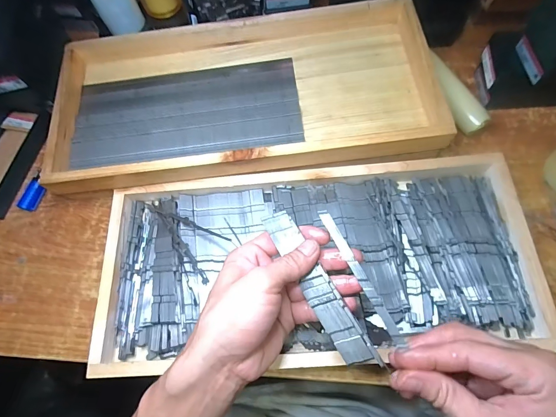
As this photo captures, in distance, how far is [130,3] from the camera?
455 mm

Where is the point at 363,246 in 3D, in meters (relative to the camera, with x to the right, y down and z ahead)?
(0.088, 0.039, 0.339)

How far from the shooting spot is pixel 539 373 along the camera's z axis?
0.639 ft

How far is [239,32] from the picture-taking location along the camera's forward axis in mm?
423

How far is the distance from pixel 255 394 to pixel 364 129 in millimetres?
402

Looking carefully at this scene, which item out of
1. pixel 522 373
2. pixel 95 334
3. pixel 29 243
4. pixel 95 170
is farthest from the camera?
pixel 29 243

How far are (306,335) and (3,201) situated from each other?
398mm

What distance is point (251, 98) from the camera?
1.321 feet

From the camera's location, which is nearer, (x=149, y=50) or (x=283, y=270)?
(x=283, y=270)

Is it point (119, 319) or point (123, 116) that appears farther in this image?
point (123, 116)

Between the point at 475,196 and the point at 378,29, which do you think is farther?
the point at 378,29

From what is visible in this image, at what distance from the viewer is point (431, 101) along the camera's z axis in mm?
360

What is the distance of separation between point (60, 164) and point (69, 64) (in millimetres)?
142

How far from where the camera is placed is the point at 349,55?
41.1cm

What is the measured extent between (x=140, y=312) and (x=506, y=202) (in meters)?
0.39

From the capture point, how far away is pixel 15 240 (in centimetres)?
39.6

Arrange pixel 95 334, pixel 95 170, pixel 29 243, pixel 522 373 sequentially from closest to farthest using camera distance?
pixel 522 373, pixel 95 334, pixel 95 170, pixel 29 243

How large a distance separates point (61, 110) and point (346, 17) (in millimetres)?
364

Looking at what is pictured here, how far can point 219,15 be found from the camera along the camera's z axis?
0.46m

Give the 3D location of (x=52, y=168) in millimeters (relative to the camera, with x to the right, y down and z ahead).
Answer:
(-245, -43, 360)

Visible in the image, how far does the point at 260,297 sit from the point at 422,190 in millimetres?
233

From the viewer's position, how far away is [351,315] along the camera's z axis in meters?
0.26

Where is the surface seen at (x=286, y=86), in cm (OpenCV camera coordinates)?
(1.0, -14.9, 40.6)
